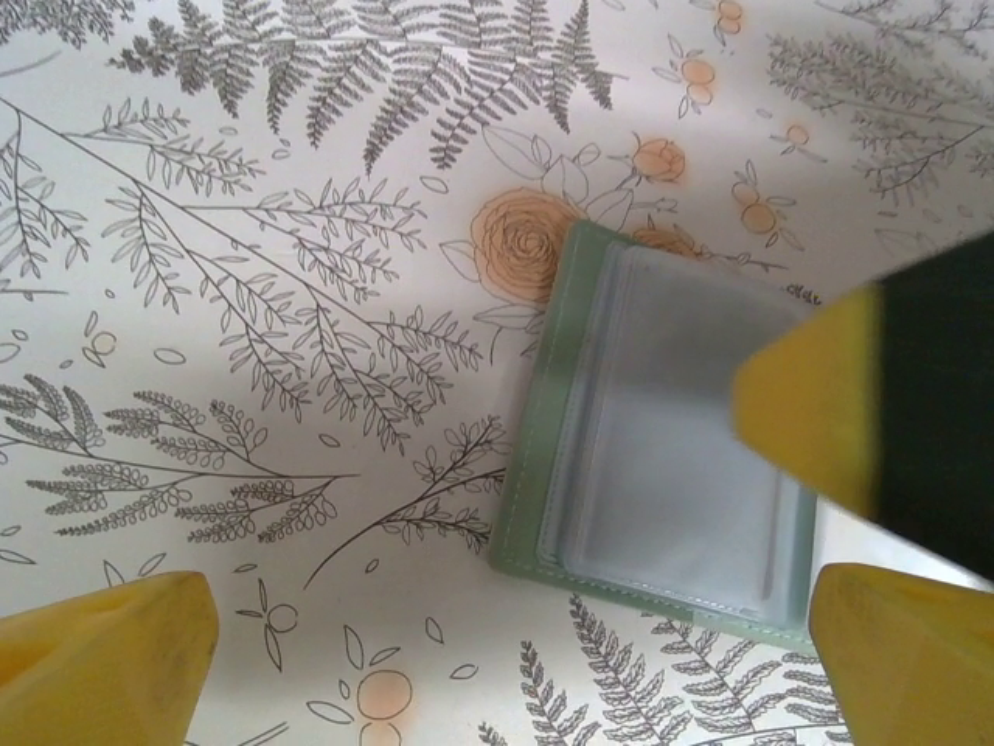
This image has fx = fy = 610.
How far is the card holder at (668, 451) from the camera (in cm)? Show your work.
Actual span ≈ 10.1 cm
Edge pixels: (644, 606), (729, 273)
Span in pixels = √((729 − 644)² + (606 − 273)²) = 344 px
Depth = focal length × actual span ÷ span in pixels = 610 × 10.1 ÷ 344 = 17.9 cm
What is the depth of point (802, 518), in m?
0.166
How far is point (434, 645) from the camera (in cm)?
14.9
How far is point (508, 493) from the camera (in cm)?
15.8
